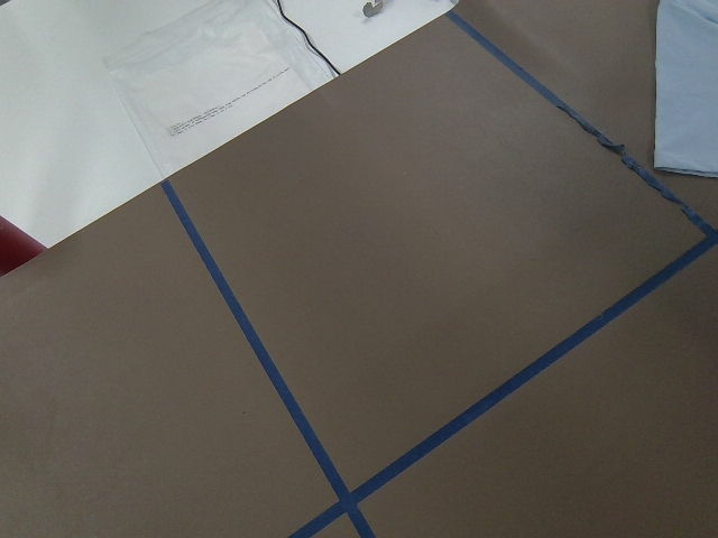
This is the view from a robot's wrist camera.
- I'm wondering how far point (175, 27) is from point (57, 22).
a) 893 mm
b) 232 mm
c) 1752 mm
d) 455 mm
- b
- So how far away from us is point (205, 474) in this picture?
a) 269 mm
b) 161 mm
c) 450 mm
- c
- Between point (387, 444) and point (329, 238), which is further from where the shot was taken?
a) point (329, 238)
b) point (387, 444)
- a
- Depth to point (116, 262), please.
a) 555 mm
b) 931 mm
c) 1562 mm
- a
- Tell me how far into the scene point (247, 331) sits, measured from the camera.
a) 104 mm
b) 228 mm
c) 501 mm
- c
